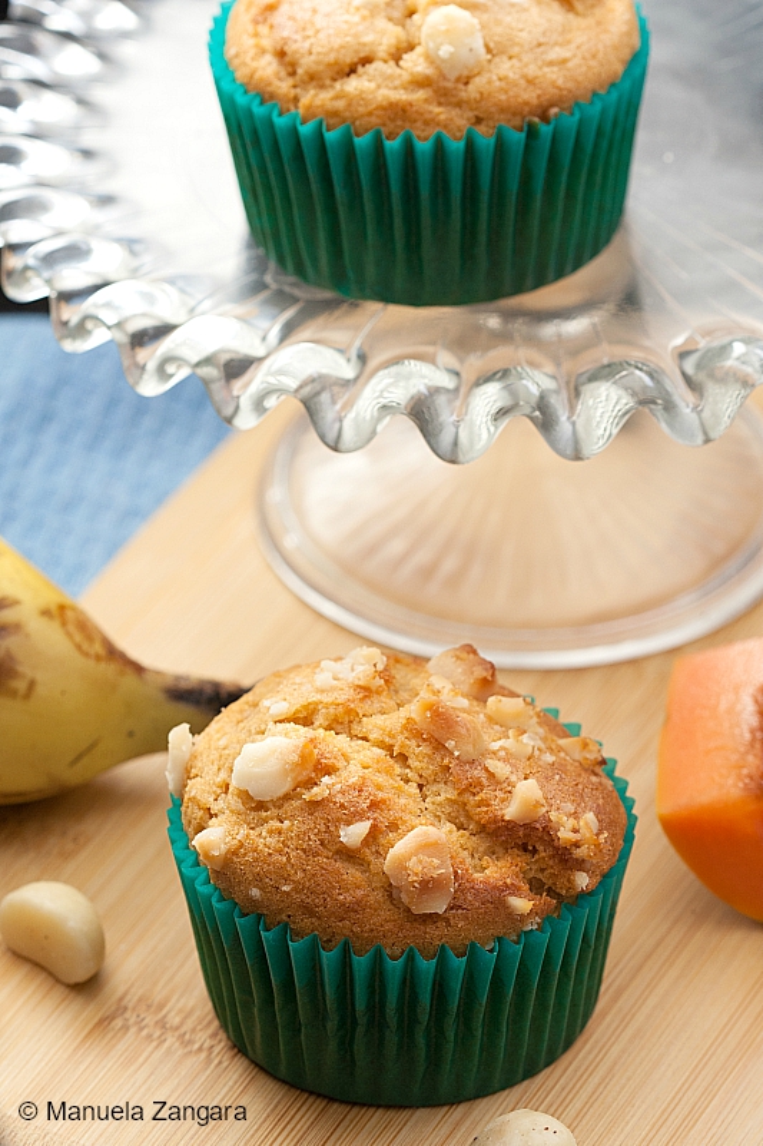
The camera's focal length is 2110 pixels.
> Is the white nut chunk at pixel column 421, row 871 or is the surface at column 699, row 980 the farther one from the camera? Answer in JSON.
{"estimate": "surface at column 699, row 980"}
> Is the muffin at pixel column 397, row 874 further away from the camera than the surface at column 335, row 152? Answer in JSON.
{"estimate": false}
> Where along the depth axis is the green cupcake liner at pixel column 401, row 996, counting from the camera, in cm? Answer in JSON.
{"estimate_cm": 30.7}
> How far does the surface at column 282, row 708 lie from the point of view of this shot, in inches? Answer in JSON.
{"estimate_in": 12.6}
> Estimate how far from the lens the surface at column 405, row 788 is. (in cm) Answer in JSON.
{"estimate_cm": 31.5}
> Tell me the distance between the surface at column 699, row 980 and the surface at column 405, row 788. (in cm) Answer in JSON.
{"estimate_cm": 6.8}
